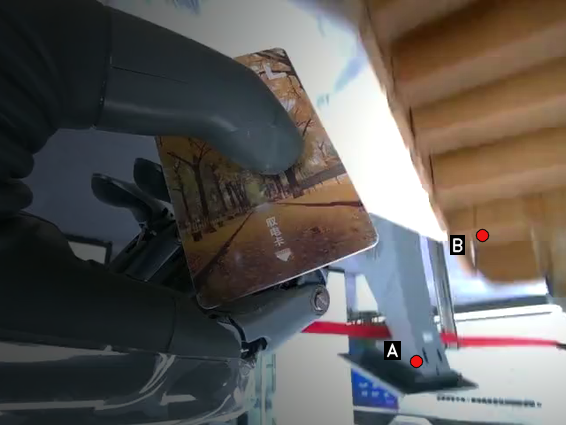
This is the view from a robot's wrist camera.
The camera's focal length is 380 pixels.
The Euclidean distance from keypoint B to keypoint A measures 1263 mm.
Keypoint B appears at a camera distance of 163 mm.
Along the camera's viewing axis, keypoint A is 1267 mm out.
